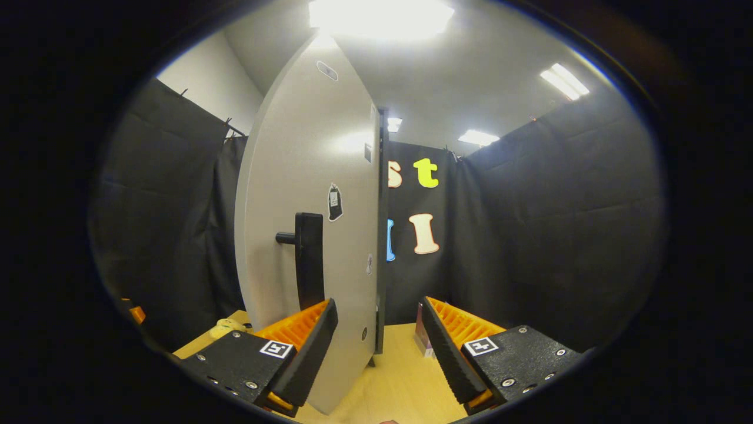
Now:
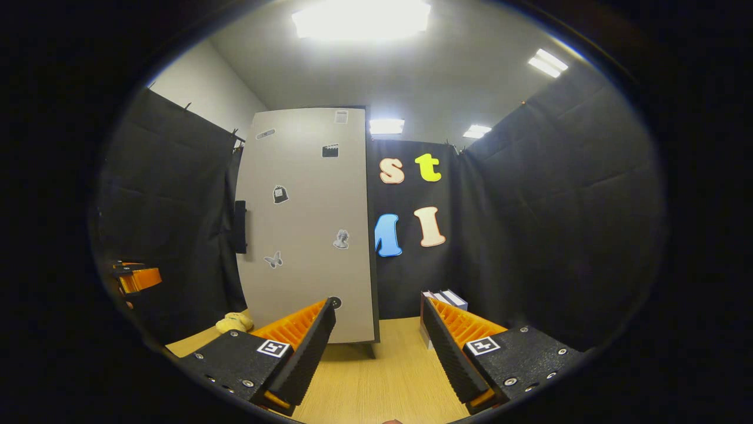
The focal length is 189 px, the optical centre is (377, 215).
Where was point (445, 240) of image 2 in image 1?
[439, 248]
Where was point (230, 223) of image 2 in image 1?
[218, 219]
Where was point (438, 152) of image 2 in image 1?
[437, 157]
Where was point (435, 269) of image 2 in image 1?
[427, 277]
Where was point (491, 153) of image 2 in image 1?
[492, 165]
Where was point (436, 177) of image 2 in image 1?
[433, 183]
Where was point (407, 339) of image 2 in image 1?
[403, 346]
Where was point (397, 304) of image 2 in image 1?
[390, 311]
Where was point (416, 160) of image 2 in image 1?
[415, 164]
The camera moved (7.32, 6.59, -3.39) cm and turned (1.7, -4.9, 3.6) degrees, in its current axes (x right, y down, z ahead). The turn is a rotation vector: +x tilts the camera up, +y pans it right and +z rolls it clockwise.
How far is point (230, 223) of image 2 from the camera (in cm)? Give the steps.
Match in image 1: (218, 219)
Lens distortion: too large to triangulate
Depth: about 109.3 cm
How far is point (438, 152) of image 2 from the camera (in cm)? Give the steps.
Match in image 1: (437, 157)
Lens distortion: too large to triangulate
Depth: about 146.2 cm
